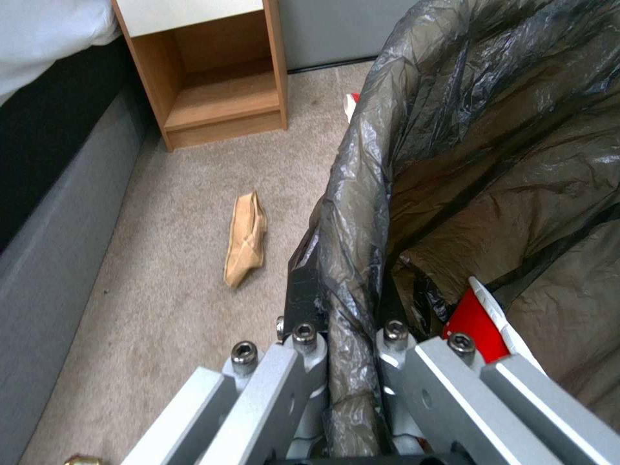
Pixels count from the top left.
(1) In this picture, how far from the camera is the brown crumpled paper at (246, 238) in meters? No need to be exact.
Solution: It's 0.66 metres away.
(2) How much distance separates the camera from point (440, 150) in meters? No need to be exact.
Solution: Estimated at 0.16 metres.
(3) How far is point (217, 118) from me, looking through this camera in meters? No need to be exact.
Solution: About 0.96 metres from the camera.
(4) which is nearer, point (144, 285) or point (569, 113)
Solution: Point (569, 113) is closer.
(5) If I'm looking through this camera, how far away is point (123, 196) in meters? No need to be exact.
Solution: Roughly 0.88 metres from the viewpoint.
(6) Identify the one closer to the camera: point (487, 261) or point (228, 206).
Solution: Going with point (487, 261).
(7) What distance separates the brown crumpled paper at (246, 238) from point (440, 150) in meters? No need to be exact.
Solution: It comes to 0.54 metres.
